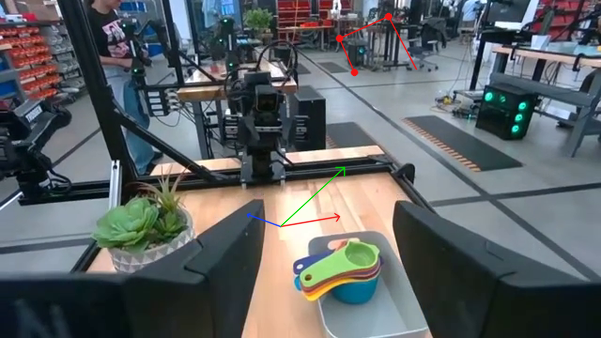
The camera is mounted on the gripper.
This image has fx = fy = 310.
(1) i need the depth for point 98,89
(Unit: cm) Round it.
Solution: Around 70 cm
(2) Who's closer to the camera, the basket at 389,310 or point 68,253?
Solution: The basket at 389,310
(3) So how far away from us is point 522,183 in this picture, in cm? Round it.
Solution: Around 251 cm
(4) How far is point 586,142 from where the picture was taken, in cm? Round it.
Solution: Around 318 cm
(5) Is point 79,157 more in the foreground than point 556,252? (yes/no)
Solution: No
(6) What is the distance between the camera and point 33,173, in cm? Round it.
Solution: Around 77 cm
